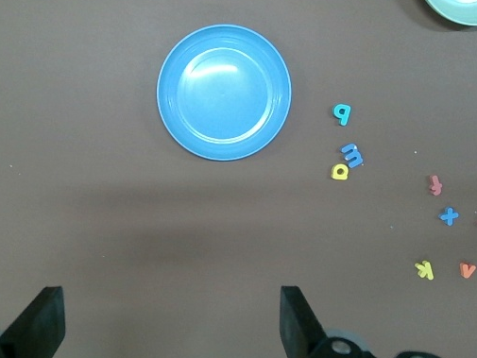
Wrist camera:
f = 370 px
side shift to align with the blue plate at (224, 80): right by 0.051 meters
the blue plate at (224, 80) up/down offset (gripper frame): up by 0.141 meters
the blue plate at (224, 80) distance from lens: 0.549 meters
